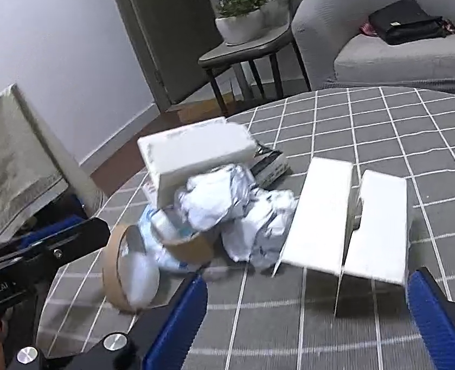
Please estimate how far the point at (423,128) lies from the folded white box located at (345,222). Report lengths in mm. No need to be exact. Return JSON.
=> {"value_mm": 181}
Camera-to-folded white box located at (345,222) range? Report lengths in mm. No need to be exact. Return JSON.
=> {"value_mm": 157}
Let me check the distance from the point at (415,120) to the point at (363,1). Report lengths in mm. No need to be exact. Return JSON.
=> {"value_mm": 1224}
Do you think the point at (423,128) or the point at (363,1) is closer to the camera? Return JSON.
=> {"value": "point at (423,128)"}
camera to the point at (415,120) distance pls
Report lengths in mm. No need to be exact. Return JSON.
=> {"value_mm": 284}
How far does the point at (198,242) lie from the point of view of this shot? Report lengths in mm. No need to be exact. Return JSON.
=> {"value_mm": 208}
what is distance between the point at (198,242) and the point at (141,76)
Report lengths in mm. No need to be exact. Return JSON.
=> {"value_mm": 2479}
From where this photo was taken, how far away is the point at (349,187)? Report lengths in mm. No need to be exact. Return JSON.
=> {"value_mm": 173}
